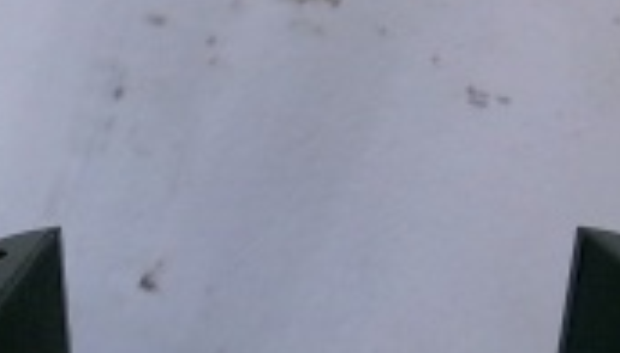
Depth to the surface at column 455, row 235, please. (in inches) Roughly is fine.
12 inches
What's the depth of the surface at column 549, row 340 in this frame? (in inches) Roughly is fine.
12 inches
At what distance from the camera does the surface at column 535, row 279 appear? (in inches) Roughly is fine.
12 inches
I'd like to know the distance between the surface at column 528, row 1 and the surface at column 142, row 1. (in inches) Roughly is fine.
6 inches
distance camera the surface at column 528, row 1
(in inches) Roughly is fine.
12 inches
Compute the depth of the surface at column 459, row 88 in camera coordinates. (in inches) Roughly is fine.
12 inches
